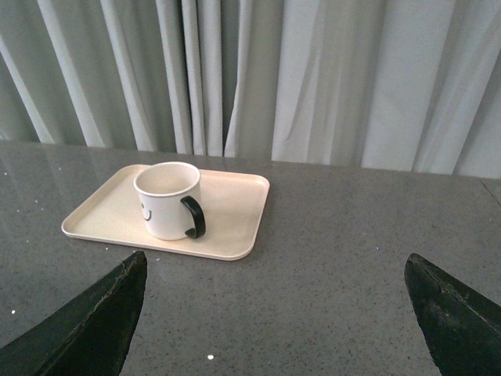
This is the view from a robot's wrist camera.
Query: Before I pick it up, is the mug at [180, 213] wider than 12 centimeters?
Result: no
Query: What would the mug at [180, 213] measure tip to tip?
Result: It's 12 centimeters long.
